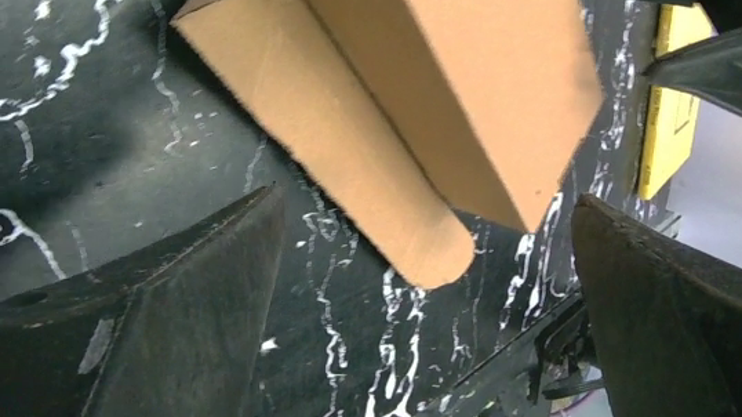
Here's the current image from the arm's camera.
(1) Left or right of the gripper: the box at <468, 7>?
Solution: The box at <468, 7>? right.
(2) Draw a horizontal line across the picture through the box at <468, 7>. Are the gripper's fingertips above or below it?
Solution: In the picture, the gripper's fingertips are below the box at <468, 7>.
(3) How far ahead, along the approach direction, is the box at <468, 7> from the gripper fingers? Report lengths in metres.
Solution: 0.07 m or so.
